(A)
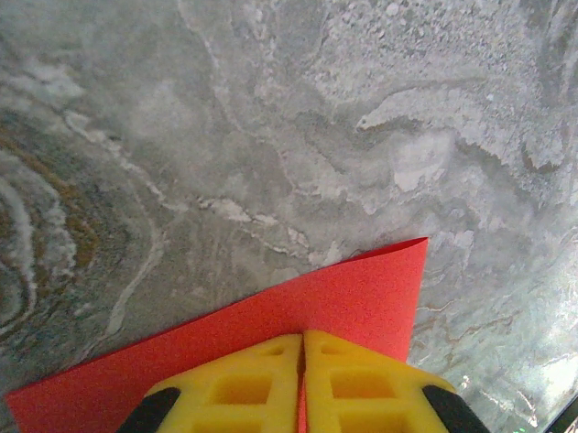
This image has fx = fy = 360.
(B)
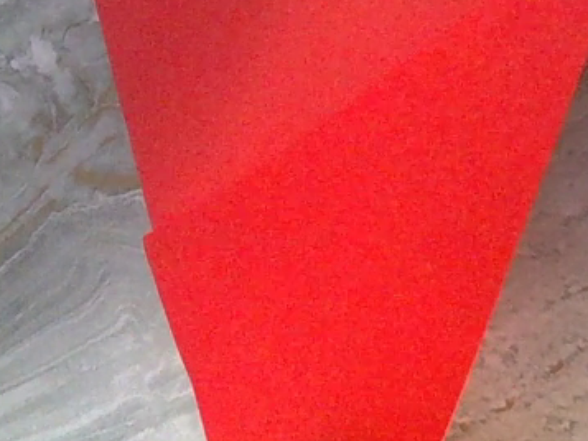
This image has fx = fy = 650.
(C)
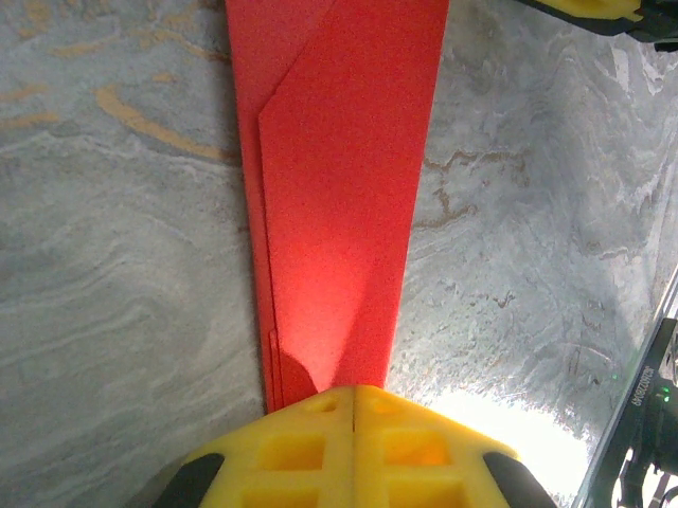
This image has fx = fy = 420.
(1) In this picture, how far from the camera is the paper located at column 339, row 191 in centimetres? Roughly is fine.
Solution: 9 centimetres.
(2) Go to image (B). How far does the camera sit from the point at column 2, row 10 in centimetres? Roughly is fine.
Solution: 15 centimetres.
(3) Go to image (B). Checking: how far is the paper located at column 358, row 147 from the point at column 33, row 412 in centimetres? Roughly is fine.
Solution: 9 centimetres.
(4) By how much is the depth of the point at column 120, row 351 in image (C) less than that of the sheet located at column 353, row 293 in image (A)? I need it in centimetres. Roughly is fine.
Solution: 3 centimetres.
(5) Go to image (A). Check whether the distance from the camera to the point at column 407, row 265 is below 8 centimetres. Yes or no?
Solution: No.
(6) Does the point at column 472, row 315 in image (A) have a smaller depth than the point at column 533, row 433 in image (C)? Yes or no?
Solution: Yes.
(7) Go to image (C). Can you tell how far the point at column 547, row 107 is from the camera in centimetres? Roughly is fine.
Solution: 16 centimetres.
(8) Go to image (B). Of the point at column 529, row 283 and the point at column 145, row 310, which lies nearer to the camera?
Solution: The point at column 529, row 283.
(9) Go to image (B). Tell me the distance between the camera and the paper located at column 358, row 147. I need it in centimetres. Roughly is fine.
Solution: 11 centimetres.
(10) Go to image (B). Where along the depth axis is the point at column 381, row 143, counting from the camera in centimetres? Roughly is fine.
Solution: 11 centimetres.
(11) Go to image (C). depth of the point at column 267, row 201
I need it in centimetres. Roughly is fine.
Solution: 8 centimetres.
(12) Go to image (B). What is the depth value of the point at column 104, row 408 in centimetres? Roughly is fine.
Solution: 13 centimetres.
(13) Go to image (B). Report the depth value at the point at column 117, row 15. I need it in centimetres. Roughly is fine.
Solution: 14 centimetres.
